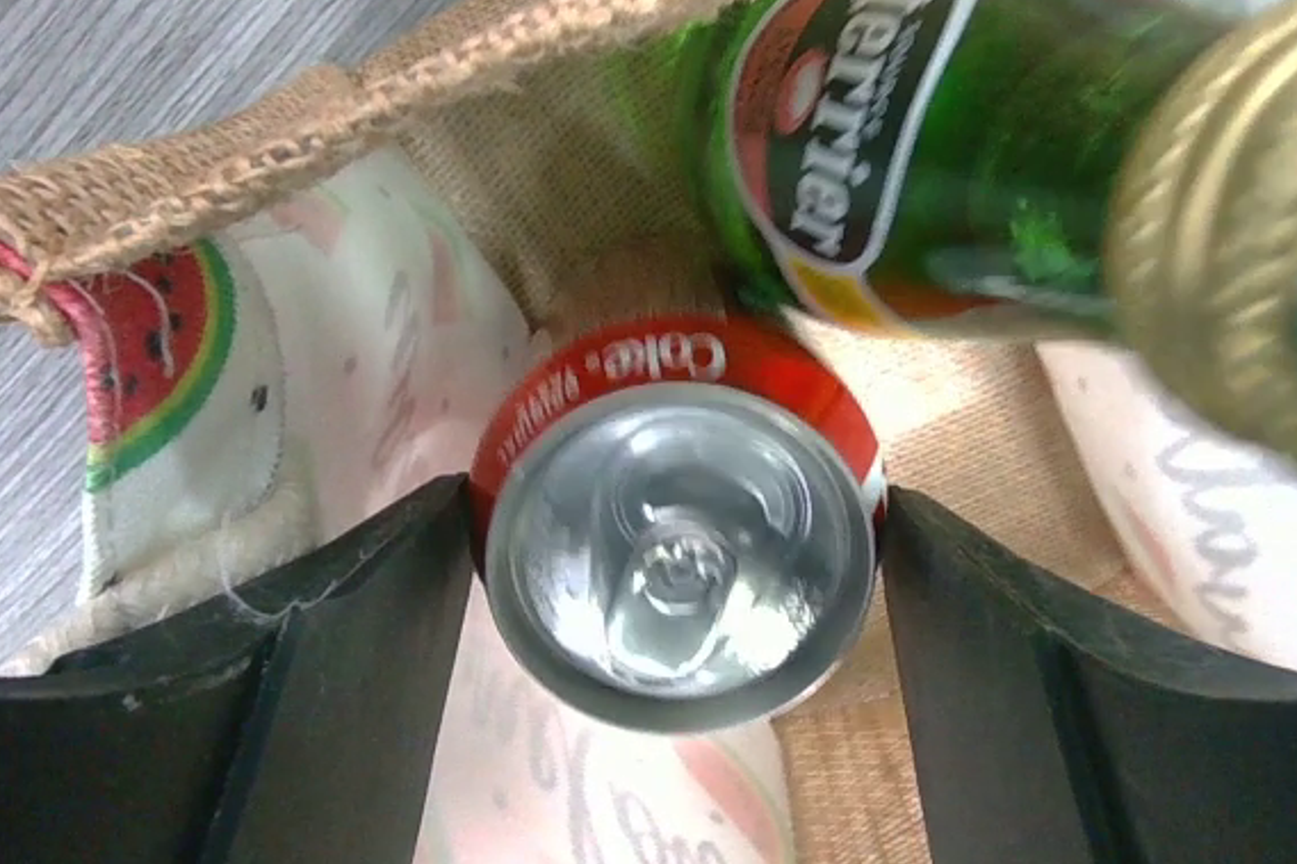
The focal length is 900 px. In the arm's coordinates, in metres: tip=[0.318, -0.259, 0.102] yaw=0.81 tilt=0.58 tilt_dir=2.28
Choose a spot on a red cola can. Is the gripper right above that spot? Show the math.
Red cola can: at (678, 568)
Where the gripper would land: (674, 499)
Offset right in the picture ≈ -0.001 m
Offset up in the picture ≈ 0.003 m
Picture right, in the arm's axes = (cos(yaw), sin(yaw)) = (cos(0.81), sin(0.81)) = (0.689, 0.724)
Picture up, in the arm's axes = (-sin(yaw), cos(yaw)) = (-0.724, 0.689)
Move = offset right × picture right + offset up × picture up = -0.001 × (0.689, 0.724) + 0.003 × (-0.724, 0.689) = (-0.003, 0.001) m
Goal = tip + move = (0.318, -0.259) + (-0.003, 0.001) = (0.315, -0.258) m
Length of the move = √((-0.003)² + 0.001²) = 0.003 m
Lined up (within 0.02 m)? 0.003 < 0.02, so yes
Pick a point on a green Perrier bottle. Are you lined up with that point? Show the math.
Green Perrier bottle: at (940, 124)
Where the gripper would land: (674, 499)
Offset right in the picture ≈ 0.022 m
Offset up in the picture ≈ 0.061 m
Picture right, in the arm's axes = (cos(yaw), sin(yaw)) = (cos(0.81), sin(0.81)) = (0.689, 0.724)
Picture up, in the arm's axes = (-sin(yaw), cos(yaw)) = (-0.724, 0.689)
Move = offset right × picture right + offset up × picture up = 0.022 × (0.689, 0.724) + 0.061 × (-0.724, 0.689) = (-0.029, 0.058) m
Goal = tip + move = (0.318, -0.259) + (-0.029, 0.058) = (0.289, -0.201) m
Length of the move = √((-0.029)² + 0.058²) = 0.065 m
Lined up (within 0.02 m)? 0.065 ≥ 0.02, so no
